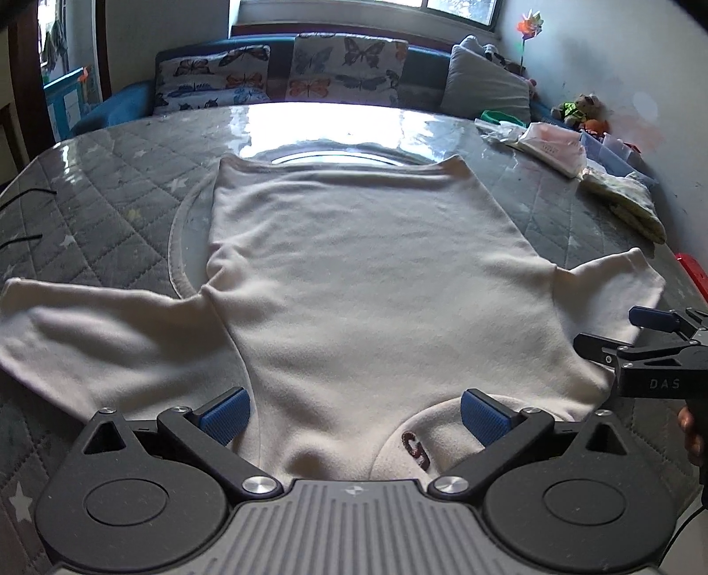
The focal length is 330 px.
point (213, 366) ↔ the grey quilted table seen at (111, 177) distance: 32 cm
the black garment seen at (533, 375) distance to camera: Black garment not visible
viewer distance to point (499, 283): 25 cm
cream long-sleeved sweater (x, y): (363, 283)
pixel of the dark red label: (414, 447)
